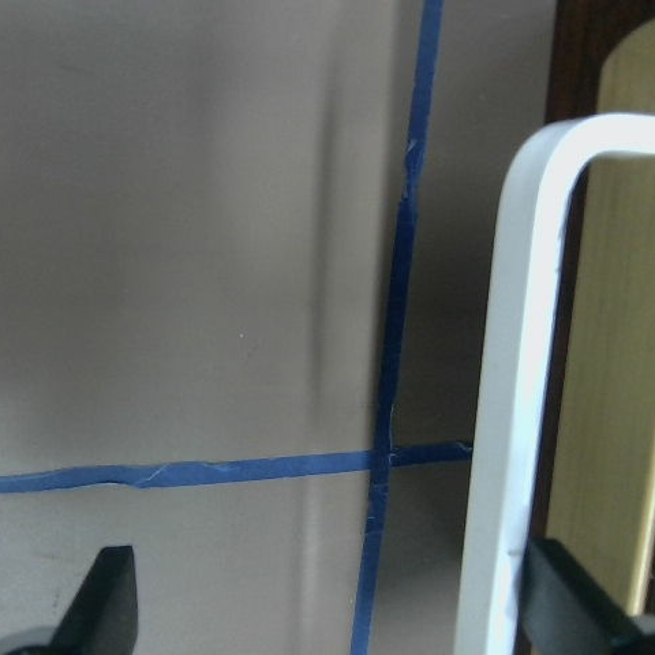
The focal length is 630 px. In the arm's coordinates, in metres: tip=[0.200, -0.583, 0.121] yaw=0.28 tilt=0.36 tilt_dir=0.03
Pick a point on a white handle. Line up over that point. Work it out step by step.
White handle: pixel (547, 164)
Spot straight below the gripper: (205, 412)
Error right in the image ≈ 0.052 m
Error up in the image ≈ 0.097 m
Image right, in the arm's axes = (cos(yaw), sin(yaw)) = (cos(0.28), sin(0.28)) = (0.961, 0.276)
Image up, in the arm's axes = (-sin(yaw), cos(yaw)) = (-0.276, 0.961)
Move = error right * image right + error up * image up = 0.052 * (0.961, 0.276) + 0.097 * (-0.276, 0.961) = (0.023, 0.108) m
Goal = tip + move = (0.200, -0.583) + (0.023, 0.108) = (0.223, -0.475) m
Distance to move = sqrt(0.023^2 + 0.108^2) = 0.110 m
Lined up before moving (within 0.02 m)? 0.110 >= 0.02, so no
